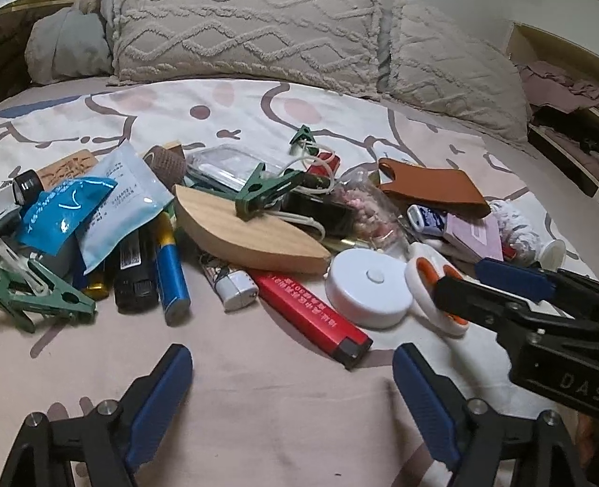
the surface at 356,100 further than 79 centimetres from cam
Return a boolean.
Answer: False
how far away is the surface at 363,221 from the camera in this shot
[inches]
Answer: 7.8 inches.
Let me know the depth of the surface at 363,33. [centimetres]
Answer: 59.5 centimetres.
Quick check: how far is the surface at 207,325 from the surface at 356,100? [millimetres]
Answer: 371 millimetres.
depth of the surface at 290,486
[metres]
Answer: 0.082 metres.
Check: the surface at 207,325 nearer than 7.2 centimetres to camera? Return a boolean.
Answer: False
